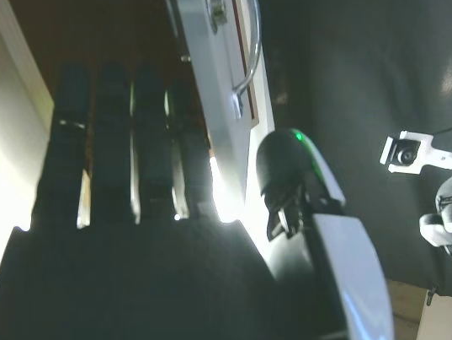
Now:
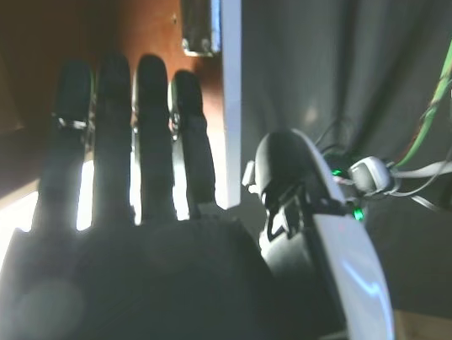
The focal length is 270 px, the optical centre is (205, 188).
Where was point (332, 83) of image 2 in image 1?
out of view
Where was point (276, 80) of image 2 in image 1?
[408, 47]
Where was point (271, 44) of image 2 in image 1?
[401, 5]
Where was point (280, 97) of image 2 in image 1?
[414, 66]
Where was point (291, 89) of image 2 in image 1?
[429, 55]
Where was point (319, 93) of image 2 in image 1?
out of view
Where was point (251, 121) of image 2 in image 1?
[376, 98]
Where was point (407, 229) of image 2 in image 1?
out of view
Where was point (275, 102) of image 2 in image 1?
[407, 73]
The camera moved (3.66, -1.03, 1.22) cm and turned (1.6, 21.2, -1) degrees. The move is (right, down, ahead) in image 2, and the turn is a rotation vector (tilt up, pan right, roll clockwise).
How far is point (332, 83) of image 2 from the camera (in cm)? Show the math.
Same point in image 1: out of view, so can't triangulate
Depth by eye ≈ 71.1 cm
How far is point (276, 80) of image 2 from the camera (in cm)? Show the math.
Same point in image 1: (408, 47)
Lens distortion: too large to triangulate
Depth by eye ≈ 71.8 cm
